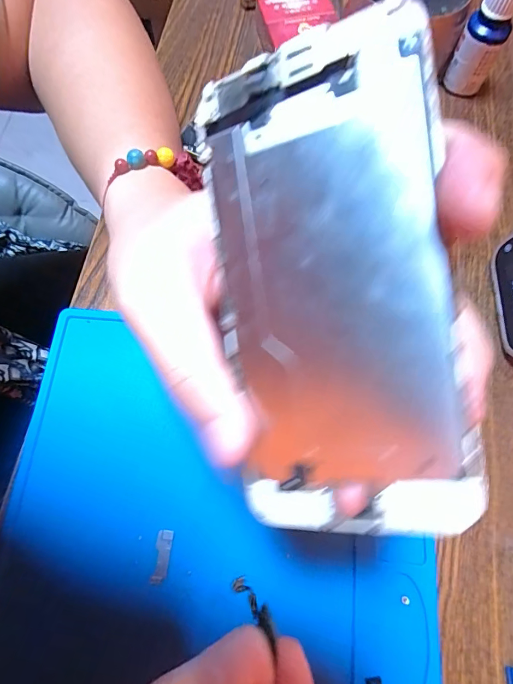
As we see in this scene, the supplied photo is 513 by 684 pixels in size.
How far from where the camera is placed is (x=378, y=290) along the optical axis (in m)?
0.10

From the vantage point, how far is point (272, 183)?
4.36 inches

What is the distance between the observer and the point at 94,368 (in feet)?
0.78

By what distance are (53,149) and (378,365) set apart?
0.58 meters

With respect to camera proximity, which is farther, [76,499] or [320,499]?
[76,499]

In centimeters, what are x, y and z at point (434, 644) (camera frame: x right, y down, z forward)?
(8.9, 15.1, 18.1)

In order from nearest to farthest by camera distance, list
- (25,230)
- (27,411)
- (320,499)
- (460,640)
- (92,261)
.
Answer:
(320,499)
(460,640)
(92,261)
(27,411)
(25,230)

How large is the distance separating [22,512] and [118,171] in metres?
0.18

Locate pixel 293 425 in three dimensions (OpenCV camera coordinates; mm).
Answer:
(11, 25, 112)

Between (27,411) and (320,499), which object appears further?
(27,411)

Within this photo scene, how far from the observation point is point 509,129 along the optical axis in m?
0.30

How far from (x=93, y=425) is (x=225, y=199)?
0.17 metres

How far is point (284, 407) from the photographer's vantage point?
0.11m

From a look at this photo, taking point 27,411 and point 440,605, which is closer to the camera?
point 440,605

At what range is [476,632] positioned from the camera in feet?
0.60

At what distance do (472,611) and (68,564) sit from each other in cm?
20.9

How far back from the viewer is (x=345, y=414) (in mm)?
108

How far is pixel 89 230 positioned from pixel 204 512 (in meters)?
0.51

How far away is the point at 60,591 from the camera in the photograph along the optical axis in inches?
7.06

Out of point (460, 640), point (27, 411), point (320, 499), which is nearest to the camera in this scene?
point (320, 499)

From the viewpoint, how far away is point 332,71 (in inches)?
4.02

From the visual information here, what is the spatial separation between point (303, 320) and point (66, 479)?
0.18 metres

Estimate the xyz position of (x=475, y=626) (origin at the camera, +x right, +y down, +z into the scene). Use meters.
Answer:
(0.111, 0.145, 0.185)
